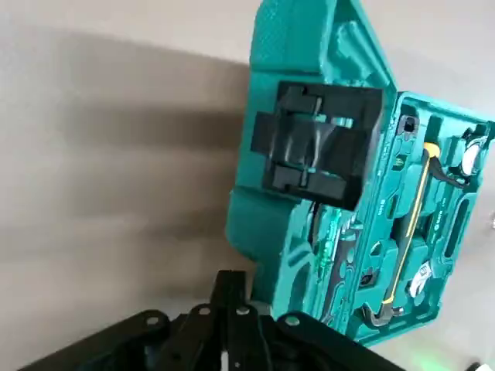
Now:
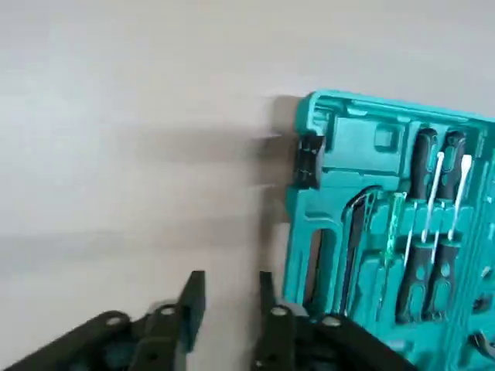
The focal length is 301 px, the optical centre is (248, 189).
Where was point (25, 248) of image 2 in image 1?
out of view
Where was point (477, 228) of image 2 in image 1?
[370, 202]
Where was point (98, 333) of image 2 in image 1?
on the gripper
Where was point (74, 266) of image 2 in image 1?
out of view
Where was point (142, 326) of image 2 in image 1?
on the gripper
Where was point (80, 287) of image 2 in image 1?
out of view
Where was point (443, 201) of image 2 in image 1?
hidden
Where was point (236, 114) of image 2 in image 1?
[73, 35]
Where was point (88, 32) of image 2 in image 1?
out of view
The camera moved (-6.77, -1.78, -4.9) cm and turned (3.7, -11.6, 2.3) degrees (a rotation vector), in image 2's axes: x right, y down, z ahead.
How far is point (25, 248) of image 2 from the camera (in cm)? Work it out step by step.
Same point in image 1: out of view, so can't triangulate
Depth ≈ 24.4 cm
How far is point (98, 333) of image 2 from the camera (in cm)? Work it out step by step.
Same point in image 1: it moves with the camera, so can't triangulate
Depth ≈ 9.5 cm
